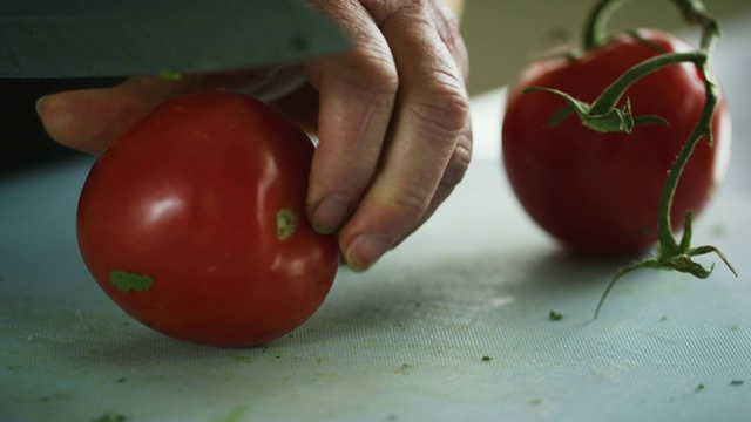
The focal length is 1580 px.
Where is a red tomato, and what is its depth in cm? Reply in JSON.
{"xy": [207, 222], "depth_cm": 42.9}
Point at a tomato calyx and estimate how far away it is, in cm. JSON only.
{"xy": [596, 118], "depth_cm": 47.3}
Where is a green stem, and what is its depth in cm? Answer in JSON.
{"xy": [683, 161], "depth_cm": 48.6}
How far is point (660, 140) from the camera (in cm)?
54.4
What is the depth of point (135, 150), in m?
0.441
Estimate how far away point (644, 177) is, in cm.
54.7
